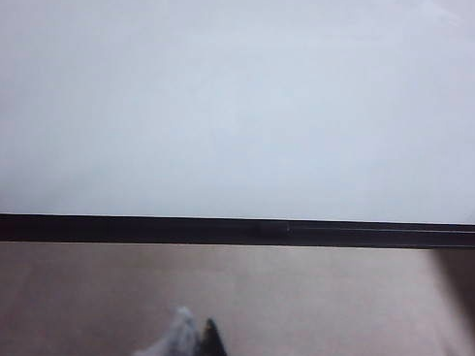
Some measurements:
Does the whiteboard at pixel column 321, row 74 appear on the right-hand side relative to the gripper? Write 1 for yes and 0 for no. 1
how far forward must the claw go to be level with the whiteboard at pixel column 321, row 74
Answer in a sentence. Projected onto the approach axis, the distance from the fingertips to the whiteboard at pixel column 321, row 74 comes to 13.0 inches.
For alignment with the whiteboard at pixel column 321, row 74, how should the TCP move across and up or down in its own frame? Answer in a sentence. To center the whiteboard at pixel column 321, row 74 on the tool axis, the gripper moves 3.2 inches right and 1.9 inches down.
